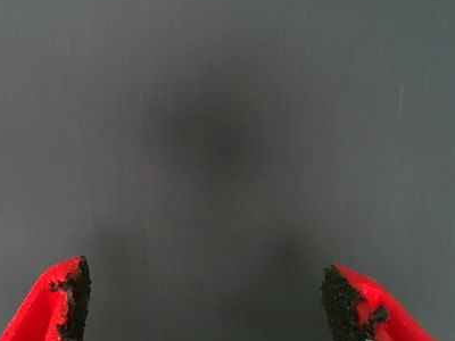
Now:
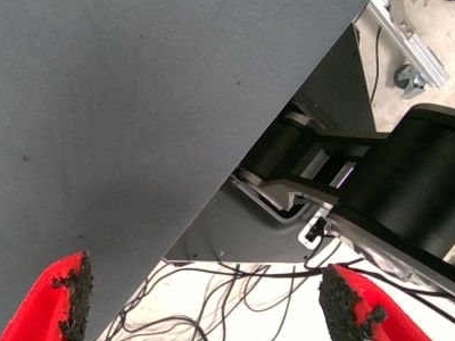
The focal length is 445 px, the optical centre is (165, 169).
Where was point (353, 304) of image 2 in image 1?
on the gripper
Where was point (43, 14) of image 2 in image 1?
out of view
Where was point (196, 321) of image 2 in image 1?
out of view
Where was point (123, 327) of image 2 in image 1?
out of view
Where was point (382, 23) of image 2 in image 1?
out of view
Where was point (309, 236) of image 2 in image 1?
out of view
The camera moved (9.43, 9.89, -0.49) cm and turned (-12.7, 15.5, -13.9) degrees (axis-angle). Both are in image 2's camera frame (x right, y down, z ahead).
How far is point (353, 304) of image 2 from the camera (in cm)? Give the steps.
Match in image 1: it moves with the camera, so can't triangulate
Depth ≈ 8.2 cm
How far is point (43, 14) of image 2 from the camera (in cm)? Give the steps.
Match in image 1: out of view, so can't triangulate
Depth ≈ 18.2 cm
